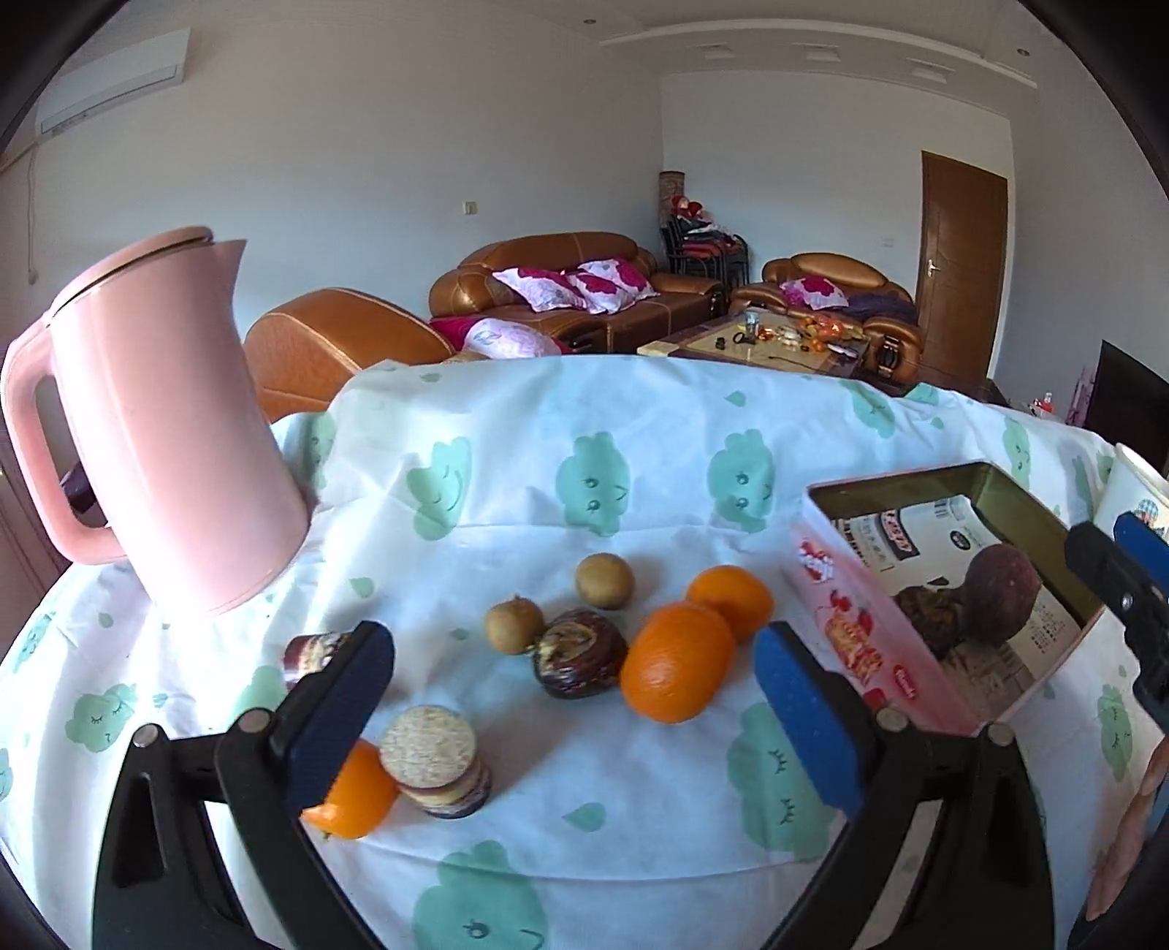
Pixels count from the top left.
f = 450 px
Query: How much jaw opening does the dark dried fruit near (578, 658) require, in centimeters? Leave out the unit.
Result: 3.6
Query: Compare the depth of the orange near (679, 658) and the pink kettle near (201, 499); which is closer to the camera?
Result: orange
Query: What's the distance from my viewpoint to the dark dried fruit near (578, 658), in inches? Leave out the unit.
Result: 6.3
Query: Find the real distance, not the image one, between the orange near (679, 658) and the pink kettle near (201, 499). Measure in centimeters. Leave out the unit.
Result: 24.9
